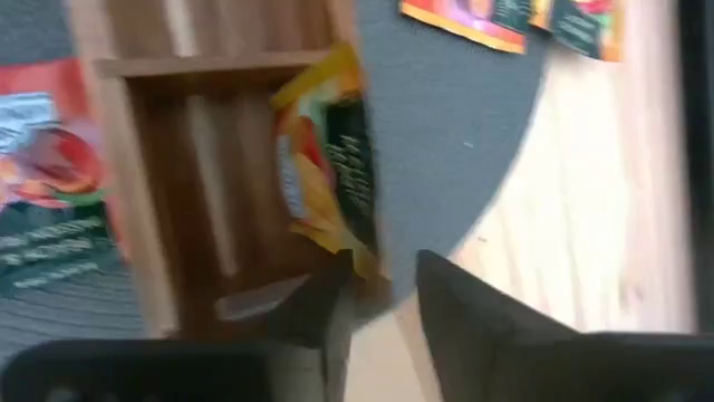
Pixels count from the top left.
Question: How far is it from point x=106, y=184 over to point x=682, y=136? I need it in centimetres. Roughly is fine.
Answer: 37

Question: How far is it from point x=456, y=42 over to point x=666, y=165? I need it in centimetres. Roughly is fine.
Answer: 21

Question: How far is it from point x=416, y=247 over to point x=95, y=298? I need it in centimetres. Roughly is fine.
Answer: 14

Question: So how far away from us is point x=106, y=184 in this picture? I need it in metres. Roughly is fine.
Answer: 0.13

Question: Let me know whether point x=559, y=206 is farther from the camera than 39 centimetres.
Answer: no

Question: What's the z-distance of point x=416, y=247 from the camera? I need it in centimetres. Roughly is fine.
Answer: 19

